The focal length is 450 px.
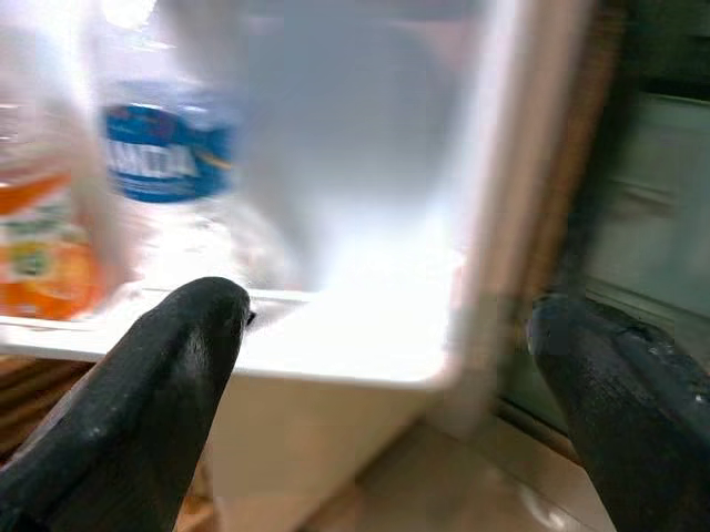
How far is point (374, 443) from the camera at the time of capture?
0.888 meters

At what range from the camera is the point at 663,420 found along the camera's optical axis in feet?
0.203

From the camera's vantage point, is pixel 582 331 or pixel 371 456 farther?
pixel 371 456

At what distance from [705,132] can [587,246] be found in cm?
27.6

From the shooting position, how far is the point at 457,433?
989 millimetres

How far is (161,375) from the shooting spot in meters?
0.064

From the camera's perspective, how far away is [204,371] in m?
0.078

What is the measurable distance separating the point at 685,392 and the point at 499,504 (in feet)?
3.089

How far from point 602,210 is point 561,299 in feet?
3.001

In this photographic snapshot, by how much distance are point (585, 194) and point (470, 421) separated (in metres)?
0.547

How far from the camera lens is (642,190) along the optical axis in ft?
2.767

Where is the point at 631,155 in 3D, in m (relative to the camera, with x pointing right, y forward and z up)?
(0.526, 0.843, 0.199)

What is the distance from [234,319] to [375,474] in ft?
3.084

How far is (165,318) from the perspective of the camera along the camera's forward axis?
0.073 metres

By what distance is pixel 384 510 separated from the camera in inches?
33.99

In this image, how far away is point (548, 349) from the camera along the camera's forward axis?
9.1 cm

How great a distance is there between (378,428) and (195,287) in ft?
2.839

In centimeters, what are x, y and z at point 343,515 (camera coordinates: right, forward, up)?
(-1.8, 85.9, -48.8)

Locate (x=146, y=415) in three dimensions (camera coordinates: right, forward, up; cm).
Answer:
(-2.8, 6.0, -2.1)

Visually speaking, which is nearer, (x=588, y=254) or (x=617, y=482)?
(x=617, y=482)

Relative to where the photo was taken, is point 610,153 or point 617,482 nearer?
point 617,482
